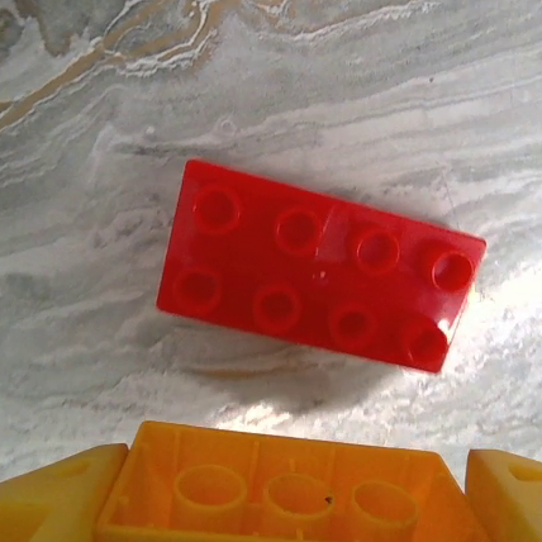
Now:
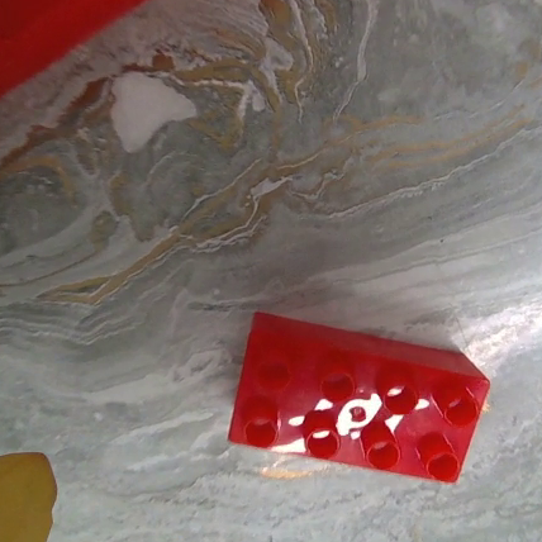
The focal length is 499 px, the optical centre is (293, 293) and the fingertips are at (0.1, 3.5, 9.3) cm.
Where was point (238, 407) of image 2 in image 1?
[170, 257]
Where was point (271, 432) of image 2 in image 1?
[211, 288]
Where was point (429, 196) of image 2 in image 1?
[419, 20]
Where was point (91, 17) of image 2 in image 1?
out of view
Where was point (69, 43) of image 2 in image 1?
out of view
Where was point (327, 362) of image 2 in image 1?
[285, 203]
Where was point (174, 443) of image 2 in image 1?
[93, 331]
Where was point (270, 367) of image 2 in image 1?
[212, 202]
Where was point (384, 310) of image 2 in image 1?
[357, 166]
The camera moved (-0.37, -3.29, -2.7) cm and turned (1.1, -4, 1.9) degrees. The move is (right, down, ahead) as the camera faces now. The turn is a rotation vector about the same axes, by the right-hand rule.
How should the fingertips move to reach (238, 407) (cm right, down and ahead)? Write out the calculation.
In image 1: (170, 257)
Lens distortion: small
Without the rotation = (170, 257) rotated by (-1.1, 4, -1.9) degrees = (206, 271)
Parallax in y = 271 - 407 = -136 px
Pixels from centre = 271 - 293 = -22 px
Depth = (focal length × move down - pixels from centre × move ahead) / parallax = (499 × (-3.29) - (-22) × (-2.7)) / (-136) = (-1641.71 - 59.4) / (-136) = -1701.11 / (-136) = 12.5 cm
Right of the camera = (x - centre x) × depth / focal length = (238 - 293) × 12.5 / 499 = -1.4 cm
Down from the camera = (y - centre y) × depth / focal length = (407 - 293) × 12.5 / 499 = 2.9 cm
From the fingertips = (right, down, depth) - fingertips = (-1.4, 2.9, 12.5) - (0.1, 3.5, 9.3) = (-1.5, -0.6, 3.2) cm
Between the fingers? no
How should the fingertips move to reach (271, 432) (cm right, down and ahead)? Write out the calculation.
In image 1: (211, 288)
Lens distortion: small
Without the rotation = (211, 288) rotated by (-1.1, 4, -1.9) degrees = (246, 300)
Parallax in y = 300 - 432 = -132 px
Pixels from centre = 300 - 293 = 7 px
Depth = (focal length × move down - pixels from centre × move ahead) / parallax = (499 × (-3.29) - 7 × (-2.7)) / (-132) = (-1641.71 - (-18.9)) / (-132) = -1622.81 / (-132) = 12.3 cm
Right of the camera = (x - centre x) × depth / focal length = (271 - 293) × 12.3 / 499 = -0.5 cm
Down from the camera = (y - centre y) × depth / focal length = (432 - 293) × 12.3 / 499 = 3.4 cm
From the fingertips = (right, down, depth) - fingertips = (-0.5, 3.4, 12.3) - (0.1, 3.5, 9.3) = (-0.6, -0.1, 3.0) cm
Between the fingers? no
